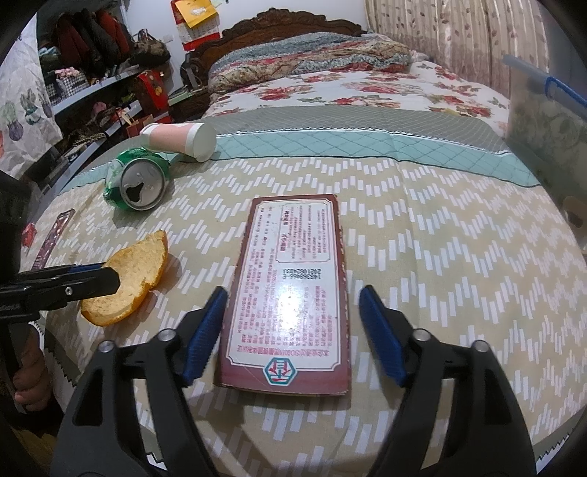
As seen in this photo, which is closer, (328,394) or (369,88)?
(328,394)

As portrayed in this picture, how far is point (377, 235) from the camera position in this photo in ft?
0.50

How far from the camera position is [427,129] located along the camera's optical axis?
0.28 m

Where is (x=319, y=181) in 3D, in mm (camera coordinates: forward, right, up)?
(205, 24, 50)

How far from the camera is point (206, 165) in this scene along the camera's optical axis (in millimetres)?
262

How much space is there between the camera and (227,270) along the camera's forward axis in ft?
0.49

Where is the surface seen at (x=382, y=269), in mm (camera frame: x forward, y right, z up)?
(134, 57, -21)

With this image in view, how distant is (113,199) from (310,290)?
0.22 meters

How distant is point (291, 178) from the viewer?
214 mm

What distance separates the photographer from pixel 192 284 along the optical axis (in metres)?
0.14

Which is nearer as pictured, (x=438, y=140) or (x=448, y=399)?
(x=448, y=399)

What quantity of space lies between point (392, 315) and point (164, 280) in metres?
0.15

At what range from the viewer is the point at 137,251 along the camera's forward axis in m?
0.15

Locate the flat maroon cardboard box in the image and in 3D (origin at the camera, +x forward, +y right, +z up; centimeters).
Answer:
(290, 290), at (10.7, -0.1, -2.7)

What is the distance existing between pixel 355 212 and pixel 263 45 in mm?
2036

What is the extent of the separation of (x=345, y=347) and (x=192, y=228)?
6.15 inches

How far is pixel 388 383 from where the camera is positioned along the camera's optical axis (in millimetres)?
89
